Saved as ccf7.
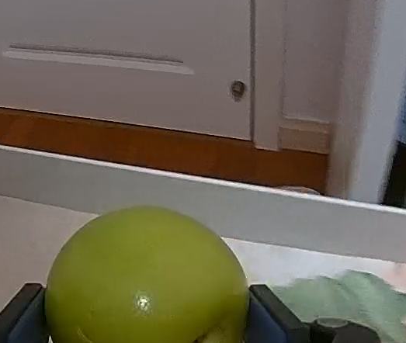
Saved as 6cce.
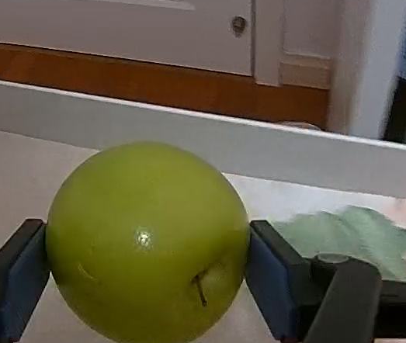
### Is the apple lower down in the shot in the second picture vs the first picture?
No.

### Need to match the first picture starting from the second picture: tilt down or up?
Up.

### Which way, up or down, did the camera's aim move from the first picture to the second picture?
Down.

